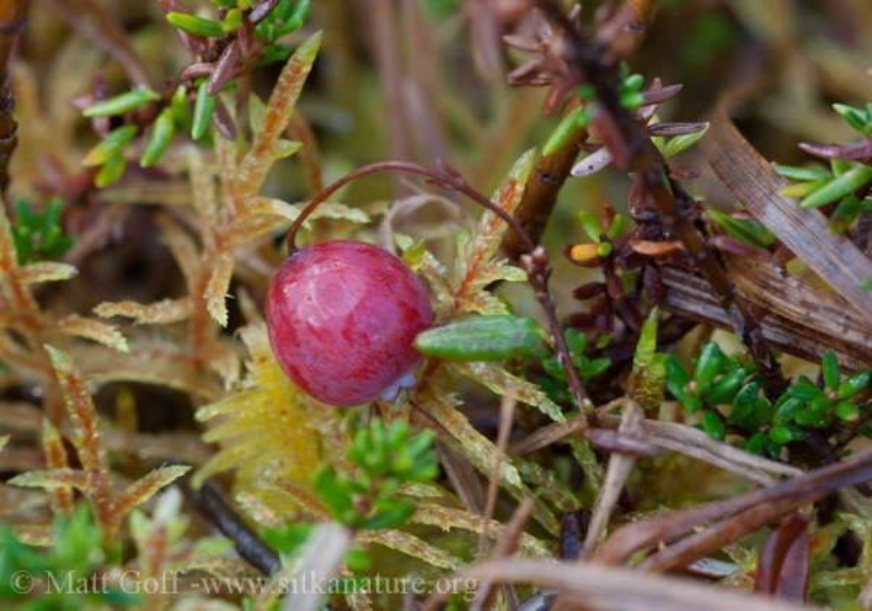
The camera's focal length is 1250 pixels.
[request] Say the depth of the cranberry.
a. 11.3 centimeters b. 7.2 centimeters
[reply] b
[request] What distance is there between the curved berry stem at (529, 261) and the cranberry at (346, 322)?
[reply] 1.1 centimeters
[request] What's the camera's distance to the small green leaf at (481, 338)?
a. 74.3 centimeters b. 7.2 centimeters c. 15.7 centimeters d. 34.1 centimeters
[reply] b
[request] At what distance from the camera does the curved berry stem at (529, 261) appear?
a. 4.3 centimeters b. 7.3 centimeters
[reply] b
